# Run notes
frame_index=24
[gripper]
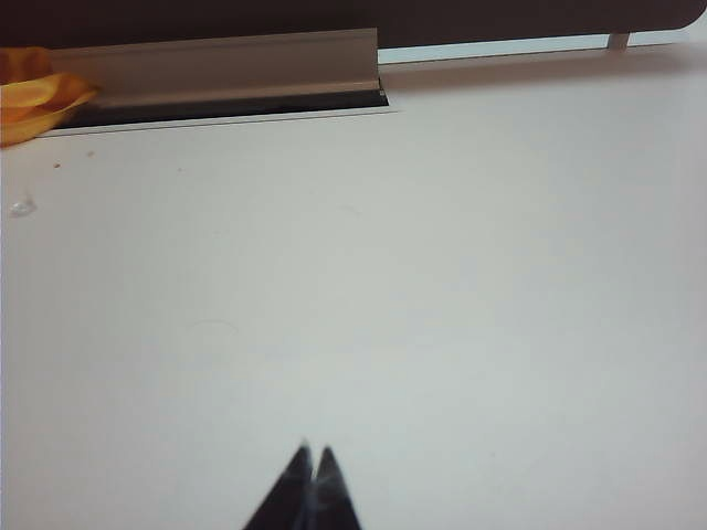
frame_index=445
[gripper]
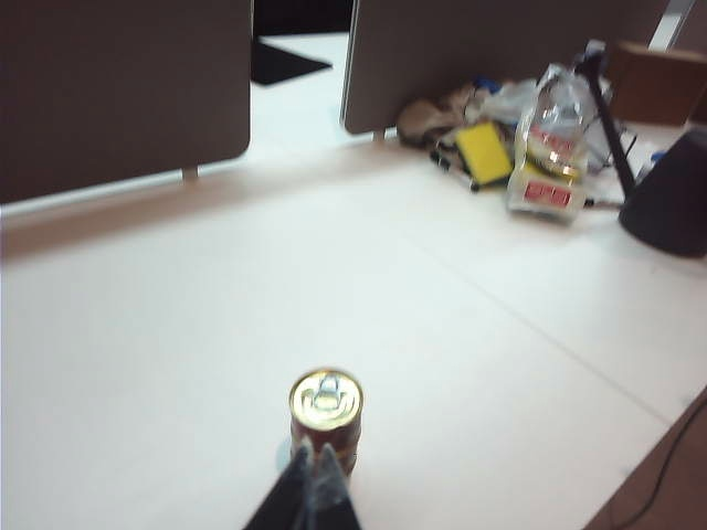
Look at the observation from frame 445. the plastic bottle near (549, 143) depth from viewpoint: 857 mm
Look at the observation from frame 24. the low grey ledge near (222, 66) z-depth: 573 mm
